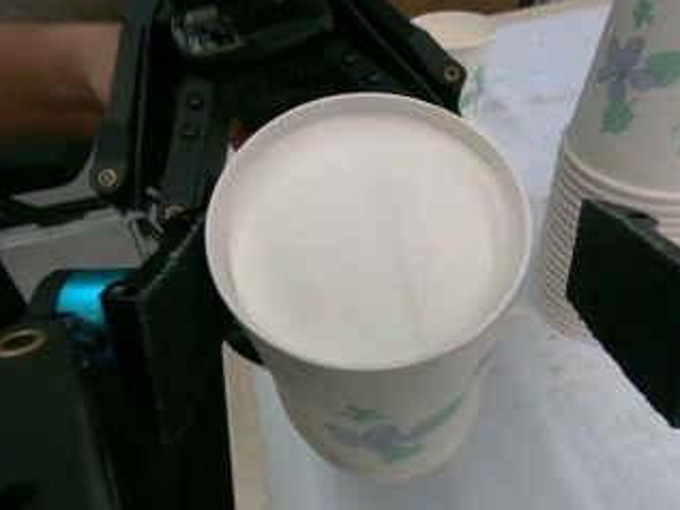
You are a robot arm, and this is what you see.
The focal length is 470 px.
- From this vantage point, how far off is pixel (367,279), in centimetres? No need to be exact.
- Roughly 9 centimetres from the viewpoint.
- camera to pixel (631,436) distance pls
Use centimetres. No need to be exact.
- Maybe 19 centimetres.
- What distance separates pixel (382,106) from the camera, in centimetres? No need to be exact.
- 10 centimetres or so.
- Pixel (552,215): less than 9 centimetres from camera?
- No
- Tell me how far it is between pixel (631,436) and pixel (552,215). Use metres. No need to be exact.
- It's about 0.10 metres.
